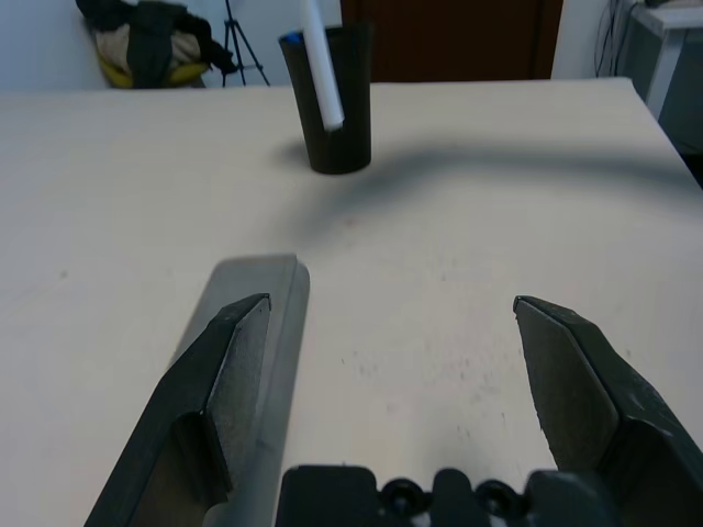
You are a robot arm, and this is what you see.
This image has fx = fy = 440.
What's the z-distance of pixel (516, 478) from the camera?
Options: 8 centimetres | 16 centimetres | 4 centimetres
16 centimetres
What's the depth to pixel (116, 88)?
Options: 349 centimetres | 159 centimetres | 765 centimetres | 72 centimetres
159 centimetres
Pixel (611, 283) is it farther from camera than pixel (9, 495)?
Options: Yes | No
Yes
